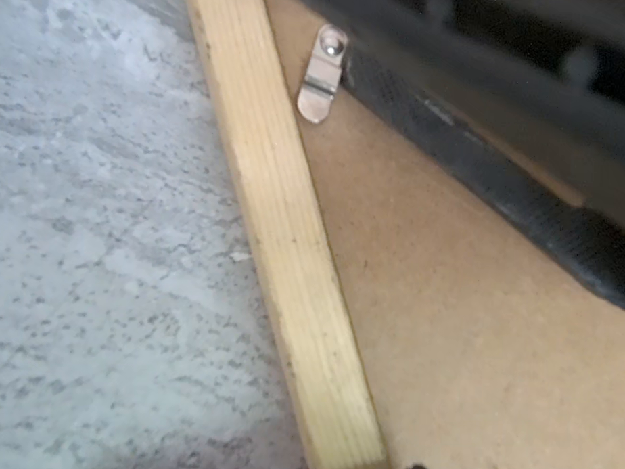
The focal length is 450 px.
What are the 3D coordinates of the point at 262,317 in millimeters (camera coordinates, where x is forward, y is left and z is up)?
(111, 11, -19)

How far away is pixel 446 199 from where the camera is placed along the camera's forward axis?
11.4 cm

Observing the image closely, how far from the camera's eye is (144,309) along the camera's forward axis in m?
0.107

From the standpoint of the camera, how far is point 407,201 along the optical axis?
0.371ft

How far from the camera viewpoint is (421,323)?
0.108m

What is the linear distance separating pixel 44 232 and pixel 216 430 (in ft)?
0.181

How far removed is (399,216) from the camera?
11.2 centimetres

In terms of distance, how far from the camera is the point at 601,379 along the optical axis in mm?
113

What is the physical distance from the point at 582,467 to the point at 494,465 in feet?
0.083

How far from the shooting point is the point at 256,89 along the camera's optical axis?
0.097 metres

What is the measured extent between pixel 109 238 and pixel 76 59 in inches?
1.54

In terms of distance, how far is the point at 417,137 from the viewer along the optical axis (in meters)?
0.099

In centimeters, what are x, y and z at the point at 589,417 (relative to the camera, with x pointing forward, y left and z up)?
(11.1, -7.3, -4.5)

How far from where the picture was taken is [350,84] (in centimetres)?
10.8

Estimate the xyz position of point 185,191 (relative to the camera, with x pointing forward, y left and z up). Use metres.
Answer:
(0.111, 0.029, 0.009)

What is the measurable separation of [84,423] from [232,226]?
50 millimetres

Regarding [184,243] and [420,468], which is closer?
[420,468]

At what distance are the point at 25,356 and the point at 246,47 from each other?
0.249 feet

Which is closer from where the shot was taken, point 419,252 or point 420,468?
point 420,468

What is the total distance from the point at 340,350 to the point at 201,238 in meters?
0.042
